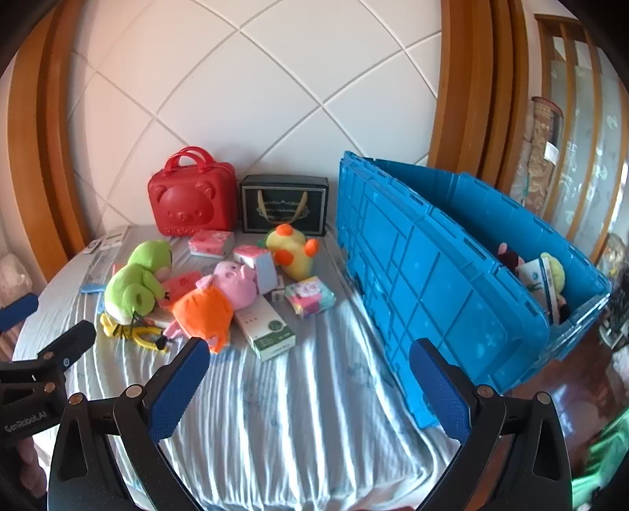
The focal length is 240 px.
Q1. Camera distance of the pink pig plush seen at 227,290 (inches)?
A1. 17 inches, roughly.

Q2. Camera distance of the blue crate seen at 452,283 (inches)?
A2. 8 inches, roughly.

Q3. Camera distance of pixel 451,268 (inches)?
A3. 8 inches, roughly.

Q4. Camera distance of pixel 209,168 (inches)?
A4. 24 inches, roughly.

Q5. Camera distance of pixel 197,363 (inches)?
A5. 4 inches, roughly.

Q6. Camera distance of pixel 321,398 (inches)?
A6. 14 inches, roughly.

